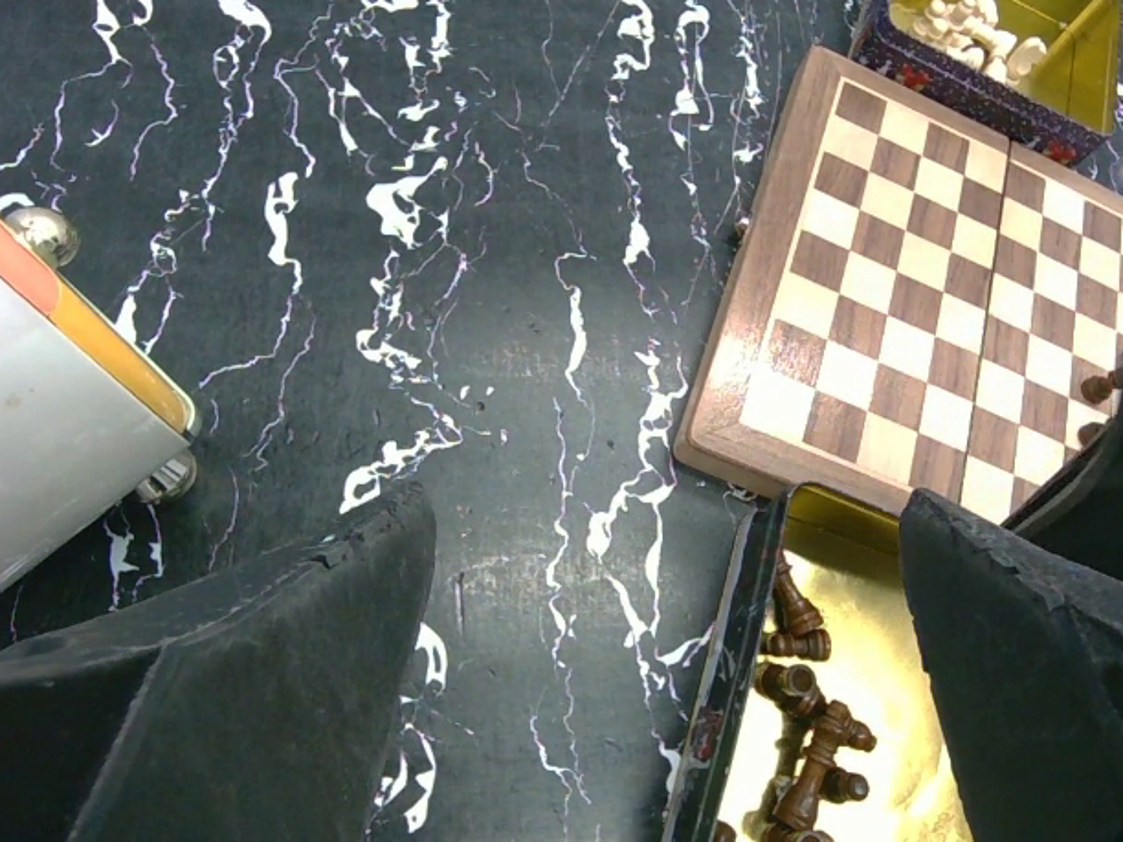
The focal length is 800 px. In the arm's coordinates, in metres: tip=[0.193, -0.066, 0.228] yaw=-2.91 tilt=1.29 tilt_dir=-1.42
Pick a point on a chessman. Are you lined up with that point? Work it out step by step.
Chessman: pixel (824, 782)
Going straight down, the gripper lands at: (523, 637)
Gap right in the picture ≈ 0.132 m
Gap up in the picture ≈ -0.057 m
Picture right, in the arm's axes = (cos(yaw), sin(yaw)) = (cos(-2.91), sin(-2.91)) = (-0.973, -0.230)
Picture up, in the arm's axes = (-sin(yaw), cos(yaw)) = (0.230, -0.973)
Move = gap right × picture right + gap up × picture up = 0.132 × (-0.973, -0.230) + (-0.057) × (0.230, -0.973) = (-0.142, 0.025) m
Goal = tip + move = (0.193, -0.066) + (-0.142, 0.025) = (0.051, -0.041) m
Distance to move = √((-0.142)² + 0.025²) = 0.144 m
Lined up (within 0.02 m)? 0.144 ≥ 0.02, so no
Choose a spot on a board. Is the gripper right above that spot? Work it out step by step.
Board: pixel (947, 274)
Going straight down, the gripper lands at: (523, 637)
Gap right in the picture ≈ 0.220 m
Gap up in the picture ≈ 0.207 m
Picture right, in the arm's axes = (cos(yaw), sin(yaw)) = (cos(-2.91), sin(-2.91)) = (-0.973, -0.230)
Picture up, in the arm's axes = (-sin(yaw), cos(yaw)) = (0.230, -0.973)
Move = gap right × picture right + gap up × picture up = 0.220 × (-0.973, -0.230) + 0.207 × (0.230, -0.973) = (-0.166, -0.252) m
Goal = tip + move = (0.193, -0.066) + (-0.166, -0.252) = (0.027, -0.318) m
Distance to move = √((-0.166)² + (-0.252)²) = 0.302 m
Lined up (within 0.02 m)? 0.302 ≥ 0.02, so no
